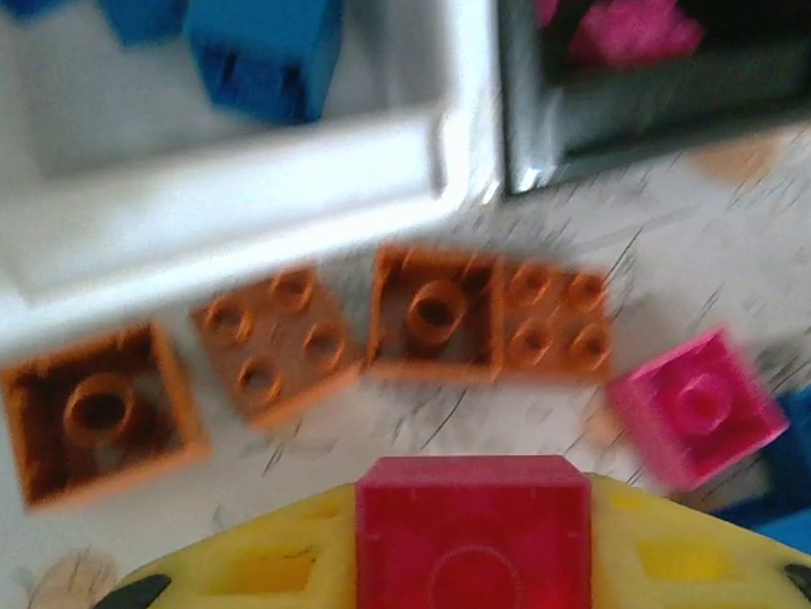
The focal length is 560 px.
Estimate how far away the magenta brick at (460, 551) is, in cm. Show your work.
Actual span ≈ 2.9 cm
Opposite edges: (356, 551), (590, 551)
Span in pixels = 590 − 356 = 234 px
Depth = focal length × actual span / span in pixels = 560 × 2.9 / 234 = 6.9 cm
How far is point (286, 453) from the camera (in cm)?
14.3
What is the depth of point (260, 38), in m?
0.140
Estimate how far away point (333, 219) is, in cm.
13.0
